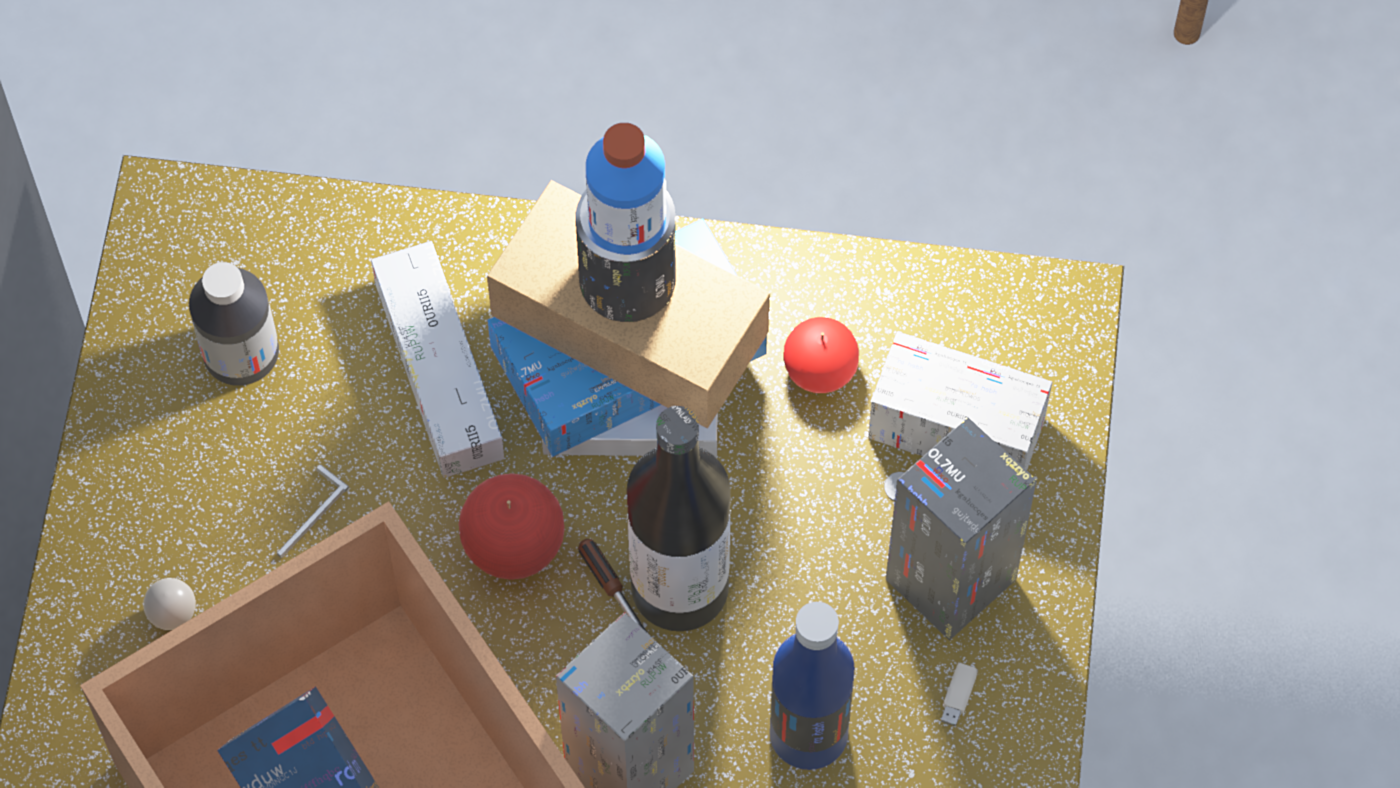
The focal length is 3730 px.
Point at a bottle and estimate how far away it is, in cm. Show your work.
Position in the image: (233, 325)
Opposite edges: (196, 332), (271, 314)
Size in pixels = √((271 - 196)² + (332 - 314)²) = 77 px
True size ≈ 6.0 cm
Depth = focal length · true size / size in pixels = 3730 · 6.0 / 77 = 290.6 cm
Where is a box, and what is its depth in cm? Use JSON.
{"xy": [642, 353], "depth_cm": 281.2}
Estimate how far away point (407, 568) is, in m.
2.753
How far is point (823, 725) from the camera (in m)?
2.745
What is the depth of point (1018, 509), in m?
2.743
